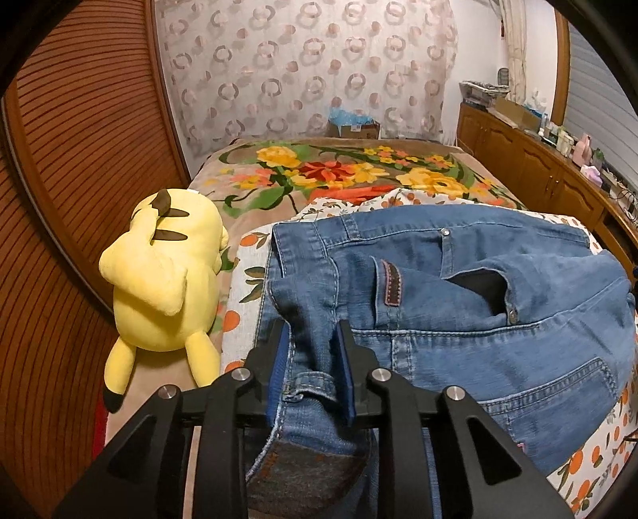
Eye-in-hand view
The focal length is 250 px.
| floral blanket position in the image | (339, 172) |
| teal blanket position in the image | no teal blanket in view |
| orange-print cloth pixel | (249, 256) |
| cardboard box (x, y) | (353, 126) |
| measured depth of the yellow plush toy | 34.1 cm |
